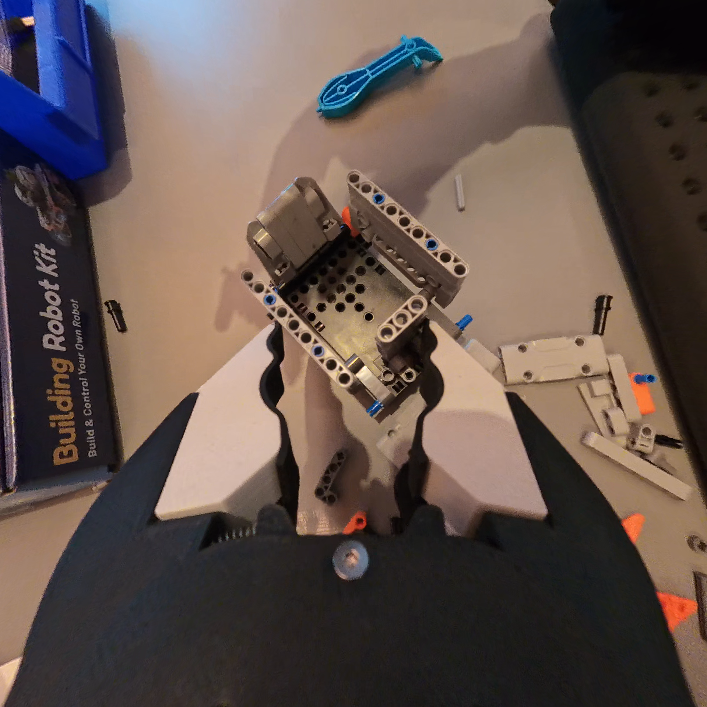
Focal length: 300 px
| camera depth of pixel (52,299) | 18.8 cm |
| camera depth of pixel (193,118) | 23.9 cm |
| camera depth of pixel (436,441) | 7.4 cm |
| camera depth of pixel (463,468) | 6.8 cm |
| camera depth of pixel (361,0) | 23.7 cm |
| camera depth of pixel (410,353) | 14.8 cm |
